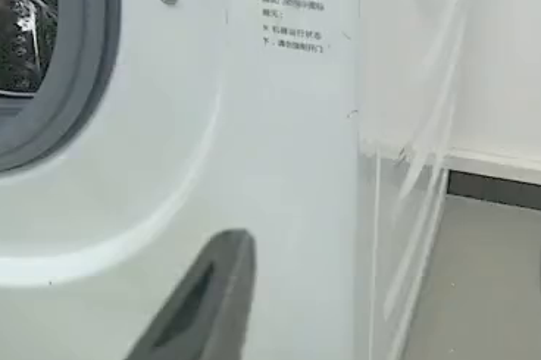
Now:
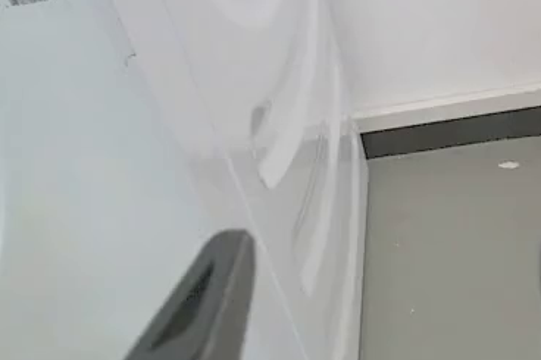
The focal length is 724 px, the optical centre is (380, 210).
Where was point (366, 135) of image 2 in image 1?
[453, 173]
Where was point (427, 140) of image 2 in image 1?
[504, 194]
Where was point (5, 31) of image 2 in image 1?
[262, 59]
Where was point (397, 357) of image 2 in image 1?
out of view
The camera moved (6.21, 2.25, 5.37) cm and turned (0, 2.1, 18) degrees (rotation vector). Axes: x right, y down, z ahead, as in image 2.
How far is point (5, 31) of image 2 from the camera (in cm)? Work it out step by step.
In image 1: (262, 59)
Lens distortion: small
Corrected for the turn = (262, 59) rotated by (0, -2.1, -18) degrees = (194, 106)
Parallax in x = 194 − 5 = 189 px
Pixels from centre = 194 − 380 = -186 px
Depth = (focal length × move right − pixels from centre × move ahead) / parallax = (724 × 6.21 − (-186) × 5.37) / 189 = (4496.04 − (-998.82)) / 189 = 5494.86 / 189 = 29.1 cm
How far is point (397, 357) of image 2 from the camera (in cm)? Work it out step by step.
In image 1: out of view, so can't triangulate
Depth by eye ≈ 69.0 cm
